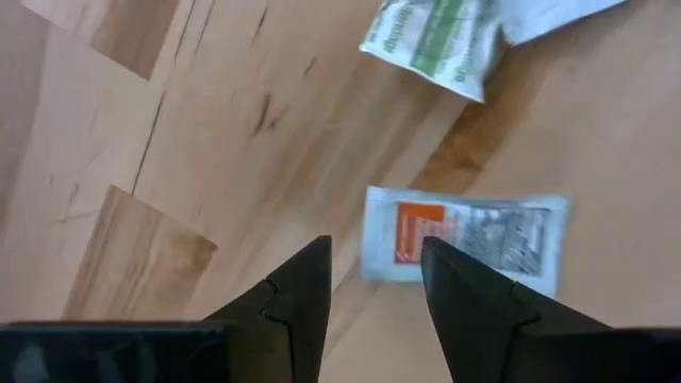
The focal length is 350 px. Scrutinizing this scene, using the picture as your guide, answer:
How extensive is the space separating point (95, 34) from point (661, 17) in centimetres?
16.6

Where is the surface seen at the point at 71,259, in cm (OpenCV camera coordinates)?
(-10.3, 2.4, 12.9)

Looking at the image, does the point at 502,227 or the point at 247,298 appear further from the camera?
the point at 502,227

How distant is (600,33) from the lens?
3.85 inches

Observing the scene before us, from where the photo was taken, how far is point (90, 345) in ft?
0.114

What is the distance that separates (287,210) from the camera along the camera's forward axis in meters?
0.119

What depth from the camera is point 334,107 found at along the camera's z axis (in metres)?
0.108

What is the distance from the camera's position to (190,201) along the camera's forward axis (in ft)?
0.392

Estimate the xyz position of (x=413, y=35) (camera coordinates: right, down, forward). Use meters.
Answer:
(0.019, -0.044, 0.094)

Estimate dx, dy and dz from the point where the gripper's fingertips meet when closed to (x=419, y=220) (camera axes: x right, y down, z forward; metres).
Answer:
(0.016, -0.010, 0.006)

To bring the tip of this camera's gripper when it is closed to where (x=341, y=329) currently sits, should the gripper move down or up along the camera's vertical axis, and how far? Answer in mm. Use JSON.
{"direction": "down", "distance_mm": 32}

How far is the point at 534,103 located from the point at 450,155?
2.9cm

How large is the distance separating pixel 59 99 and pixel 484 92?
137 millimetres

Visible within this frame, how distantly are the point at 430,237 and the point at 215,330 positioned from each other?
78 mm

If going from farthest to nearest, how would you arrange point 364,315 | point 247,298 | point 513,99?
point 364,315 > point 513,99 > point 247,298

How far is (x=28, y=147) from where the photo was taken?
0.386 feet

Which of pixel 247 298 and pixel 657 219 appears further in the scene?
pixel 657 219

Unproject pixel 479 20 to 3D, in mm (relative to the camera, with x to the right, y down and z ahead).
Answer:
(39, -49, 96)

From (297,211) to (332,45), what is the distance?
5.4 centimetres

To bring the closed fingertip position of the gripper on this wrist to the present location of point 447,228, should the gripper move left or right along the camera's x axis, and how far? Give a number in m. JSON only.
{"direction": "right", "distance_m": 0.025}

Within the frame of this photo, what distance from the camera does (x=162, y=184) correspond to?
118 mm

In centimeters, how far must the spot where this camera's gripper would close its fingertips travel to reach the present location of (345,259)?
1.6

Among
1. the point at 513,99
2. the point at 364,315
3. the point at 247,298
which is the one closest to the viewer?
the point at 247,298

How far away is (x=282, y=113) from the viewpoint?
0.359 ft

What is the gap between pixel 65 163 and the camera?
11.8 centimetres

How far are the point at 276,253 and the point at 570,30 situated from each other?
4.55 inches
